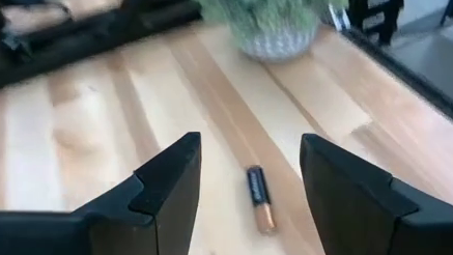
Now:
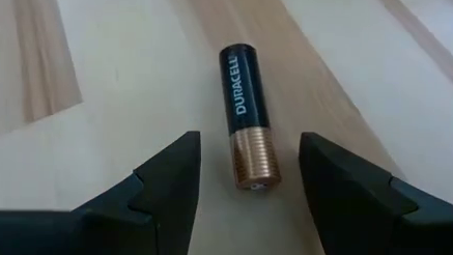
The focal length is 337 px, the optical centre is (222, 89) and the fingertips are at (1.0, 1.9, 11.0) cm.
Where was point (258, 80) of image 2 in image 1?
[265, 183]
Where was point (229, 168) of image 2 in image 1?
[252, 225]
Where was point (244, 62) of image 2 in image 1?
[258, 175]
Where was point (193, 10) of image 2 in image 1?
[229, 147]
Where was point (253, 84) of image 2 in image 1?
[263, 185]
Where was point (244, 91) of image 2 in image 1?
[258, 188]
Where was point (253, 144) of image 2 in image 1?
[265, 212]
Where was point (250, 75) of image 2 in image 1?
[261, 180]
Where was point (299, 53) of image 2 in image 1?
[284, 169]
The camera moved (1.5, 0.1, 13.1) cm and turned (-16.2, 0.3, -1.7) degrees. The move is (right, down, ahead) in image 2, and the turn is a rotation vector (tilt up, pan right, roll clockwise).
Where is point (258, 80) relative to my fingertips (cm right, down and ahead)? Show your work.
Same point in image 1: (265, 183)
Lens distortion: small
Without the rotation = (265, 183) rotated by (16.2, -0.3, 1.7) degrees = (260, 87)
Shift in y = 87 - 80 = 7 px, too small to triangulate
Depth: about 10.6 cm
Right of the camera = (x - centre x) * depth / focal length = (258 - 222) * 10.6 / 337 = 1.1 cm
Down from the camera = (y - centre y) * depth / focal length = (80 - 89) * 10.6 / 337 = -0.3 cm
Offset = (right, down, depth) - fingertips = (1.1, -0.3, 10.6) - (1.0, 1.9, 11.0) = (0.1, -2.2, -0.4) cm
If I closed now, would that point be between the fingertips? no
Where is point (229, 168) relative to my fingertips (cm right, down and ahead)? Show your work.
Same point in image 1: (252, 225)
Lens distortion: small
Without the rotation = (252, 225) rotated by (16.2, -0.3, 1.7) degrees = (246, 124)
Shift in y = 124 - 168 = -44 px
Pixels from centre = 124 - 89 = 35 px
Depth = (focal length * move down - pixels from centre * move ahead) / shift = (337 * 0.1 - 35 * 13.1) / (-44) = (33.7 - 458.5) / (-44) = -424.8 / (-44) = 9.7 cm
Right of the camera = (x - centre x) * depth / focal length = (229 - 222) * 9.7 / 337 = 0.2 cm
Down from the camera = (y - centre y) * depth / focal length = (168 - 89) * 9.7 / 337 = 2.3 cm
Offset = (right, down, depth) - fingertips = (0.2, 2.3, 9.7) - (1.0, 1.9, 11.0) = (-0.8, 0.4, -1.3) cm
If I closed now, would that point be between the fingertips? yes
